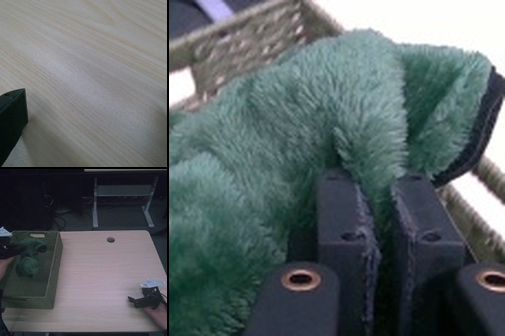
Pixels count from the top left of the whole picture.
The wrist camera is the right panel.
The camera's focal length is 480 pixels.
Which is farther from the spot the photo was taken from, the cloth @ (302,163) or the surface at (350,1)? surface at (350,1)
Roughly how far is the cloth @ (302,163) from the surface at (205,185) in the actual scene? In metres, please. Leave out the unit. 0.023
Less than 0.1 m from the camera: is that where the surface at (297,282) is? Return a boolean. True
